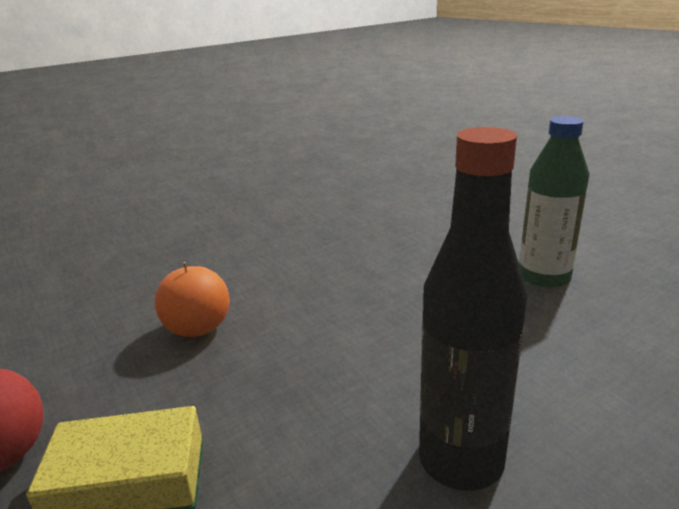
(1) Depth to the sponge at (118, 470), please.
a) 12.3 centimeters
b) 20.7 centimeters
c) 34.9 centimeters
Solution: c)
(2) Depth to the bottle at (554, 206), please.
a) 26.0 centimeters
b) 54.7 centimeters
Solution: b)
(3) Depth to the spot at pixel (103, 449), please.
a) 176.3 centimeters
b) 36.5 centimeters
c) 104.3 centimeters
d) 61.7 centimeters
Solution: b)
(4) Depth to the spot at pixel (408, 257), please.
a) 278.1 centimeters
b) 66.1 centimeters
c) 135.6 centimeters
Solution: b)
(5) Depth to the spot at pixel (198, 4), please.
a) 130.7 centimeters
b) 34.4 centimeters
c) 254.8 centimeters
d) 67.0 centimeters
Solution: c)
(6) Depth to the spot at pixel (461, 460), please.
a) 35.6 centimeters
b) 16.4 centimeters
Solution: a)
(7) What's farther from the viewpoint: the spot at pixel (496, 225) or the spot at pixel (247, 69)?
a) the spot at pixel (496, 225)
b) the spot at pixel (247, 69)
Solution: b)
